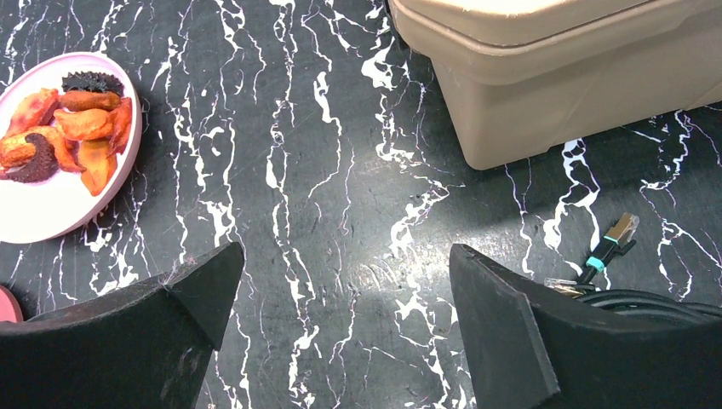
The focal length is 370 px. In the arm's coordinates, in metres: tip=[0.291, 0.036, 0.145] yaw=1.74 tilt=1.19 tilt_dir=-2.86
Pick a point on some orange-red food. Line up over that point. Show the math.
Orange-red food: at (76, 100)
Where the gripper would land: (394, 283)
Gap right in the image ≈ -0.299 m
Gap up in the image ≈ 0.180 m
Image right, in the arm's axes = (cos(yaw), sin(yaw)) = (cos(1.74), sin(1.74)) = (-0.168, 0.986)
Image up, in the arm's axes = (-sin(yaw), cos(yaw)) = (-0.986, -0.168)
Move = gap right * image right + gap up * image up = -0.299 * (-0.168, 0.986) + 0.180 * (-0.986, -0.168) = (-0.127, -0.325) m
Target = tip + move = (0.291, 0.036) + (-0.127, -0.325) = (0.164, -0.289) m
Length of the move = sqrt((-0.127)^2 + (-0.325)^2) = 0.349 m
Lined up already (within 0.02 m)? 0.349 >= 0.02, so no
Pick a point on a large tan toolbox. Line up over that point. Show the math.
Large tan toolbox: at (540, 55)
Where the gripper would land: (394, 283)
Gap right in the image ≈ 0.075 m
Gap up in the image ≈ 0.052 m
Image right, in the arm's axes = (cos(yaw), sin(yaw)) = (cos(1.74), sin(1.74)) = (-0.168, 0.986)
Image up, in the arm's axes = (-sin(yaw), cos(yaw)) = (-0.986, -0.168)
Move = gap right * image right + gap up * image up = 0.075 * (-0.168, 0.986) + 0.052 * (-0.986, -0.168) = (-0.064, 0.065) m
Target = tip + move = (0.291, 0.036) + (-0.064, 0.065) = (0.227, 0.101) m
Length of the move = sqrt((-0.064)^2 + 0.065^2) = 0.091 m
Lined up already (within 0.02 m)? 0.091 >= 0.02, so no
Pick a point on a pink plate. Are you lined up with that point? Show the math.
Pink plate: at (46, 208)
Where the gripper would land: (394, 283)
Gap right in the image ≈ -0.343 m
Gap up in the image ≈ 0.082 m
Image right, in the arm's axes = (cos(yaw), sin(yaw)) = (cos(1.74), sin(1.74)) = (-0.168, 0.986)
Image up, in the arm's axes = (-sin(yaw), cos(yaw)) = (-0.986, -0.168)
Move = gap right * image right + gap up * image up = -0.343 * (-0.168, 0.986) + 0.082 * (-0.986, -0.168) = (-0.023, -0.352) m
Target = tip + move = (0.291, 0.036) + (-0.023, -0.352) = (0.268, -0.316) m
Length of the move = sqrt((-0.023)^2 + (-0.352)^2) = 0.353 m
Lined up (within 0.02 m)? 0.353 >= 0.02, so no
